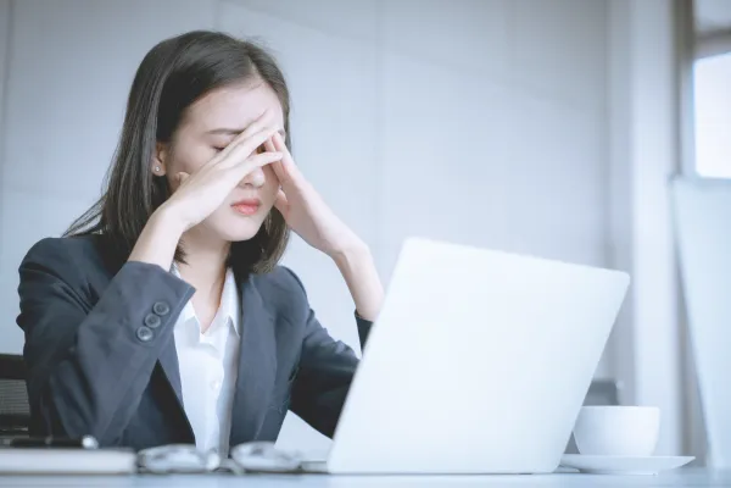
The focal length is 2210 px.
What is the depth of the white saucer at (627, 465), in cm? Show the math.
Edge pixels: (560, 461), (686, 464)
Real size ≈ 12.9 cm
Size in pixels = √((686 - 560)² + (464 - 461)²) = 126 px
Distance from the camera = focal length × real size / size in pixels = 2210 × 12.9 / 126 = 226.3 cm
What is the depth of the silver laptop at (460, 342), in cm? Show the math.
Edge pixels: (328, 470), (627, 275)
Real size ≈ 34.7 cm
Size in pixels = √((627 - 328)² + (470 - 275)²) = 357 px
Distance from the camera = focal length × real size / size in pixels = 2210 × 34.7 / 357 = 214.8 cm
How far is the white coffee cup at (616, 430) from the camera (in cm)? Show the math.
Edge pixels: (573, 430), (659, 432)
Real size ≈ 9.1 cm
Size in pixels = √((659 - 573)² + (432 - 430)²) = 86 px
Distance from the camera = focal length × real size / size in pixels = 2210 × 9.1 / 86 = 233.8 cm
